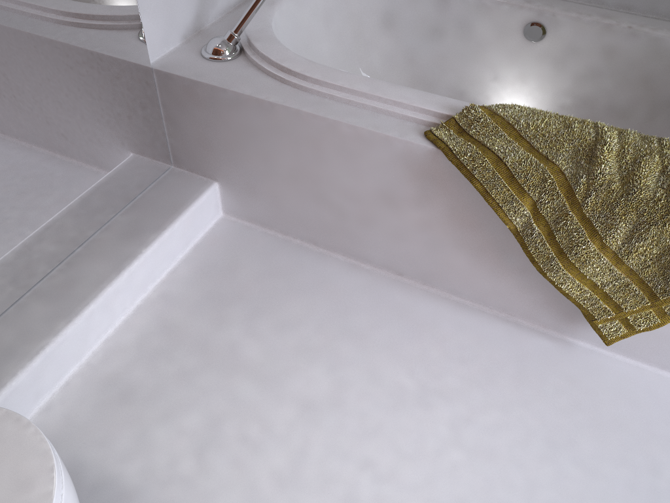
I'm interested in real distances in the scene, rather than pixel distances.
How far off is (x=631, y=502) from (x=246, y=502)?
0.80m

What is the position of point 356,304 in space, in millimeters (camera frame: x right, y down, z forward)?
(60, 145, 1575)

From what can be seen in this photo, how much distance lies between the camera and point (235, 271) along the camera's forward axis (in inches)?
64.9

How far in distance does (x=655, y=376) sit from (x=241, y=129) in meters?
1.23

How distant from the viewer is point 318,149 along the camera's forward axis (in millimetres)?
1478

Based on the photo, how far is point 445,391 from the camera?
4.56ft

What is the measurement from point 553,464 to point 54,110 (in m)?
1.35

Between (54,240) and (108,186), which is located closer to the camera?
(54,240)

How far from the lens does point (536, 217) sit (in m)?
1.28

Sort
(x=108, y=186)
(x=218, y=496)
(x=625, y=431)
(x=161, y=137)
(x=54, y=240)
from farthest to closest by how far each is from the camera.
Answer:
(x=161, y=137) > (x=108, y=186) > (x=54, y=240) > (x=625, y=431) > (x=218, y=496)

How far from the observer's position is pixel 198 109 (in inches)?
62.0

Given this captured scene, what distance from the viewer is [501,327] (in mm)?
1534

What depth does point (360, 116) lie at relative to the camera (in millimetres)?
1408

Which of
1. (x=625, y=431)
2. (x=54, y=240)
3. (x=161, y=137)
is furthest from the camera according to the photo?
(x=161, y=137)

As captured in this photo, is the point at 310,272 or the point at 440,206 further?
the point at 310,272

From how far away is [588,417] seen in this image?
1.35m

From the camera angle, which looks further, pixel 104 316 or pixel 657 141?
pixel 104 316

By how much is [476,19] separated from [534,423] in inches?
52.0

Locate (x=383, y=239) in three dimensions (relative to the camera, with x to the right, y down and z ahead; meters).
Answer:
(0.13, -0.03, 1.58)

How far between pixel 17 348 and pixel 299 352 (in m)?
0.64

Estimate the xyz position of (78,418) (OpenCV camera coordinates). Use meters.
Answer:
(-0.58, 0.38, 1.31)

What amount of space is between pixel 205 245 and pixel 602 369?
44.5 inches

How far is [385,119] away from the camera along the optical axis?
1404 mm
